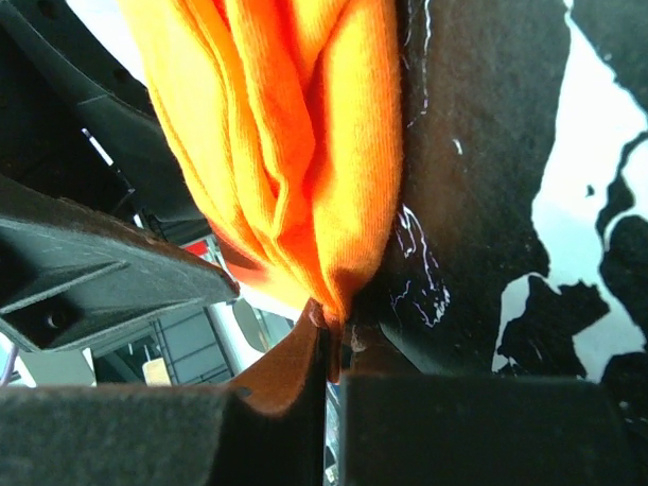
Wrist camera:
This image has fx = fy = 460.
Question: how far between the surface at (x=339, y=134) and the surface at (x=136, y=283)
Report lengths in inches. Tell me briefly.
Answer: I get 4.2 inches.

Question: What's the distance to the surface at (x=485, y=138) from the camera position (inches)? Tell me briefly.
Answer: About 2.4 inches from the camera.

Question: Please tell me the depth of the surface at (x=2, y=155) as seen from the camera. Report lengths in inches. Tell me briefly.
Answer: I'd estimate 6.8 inches.

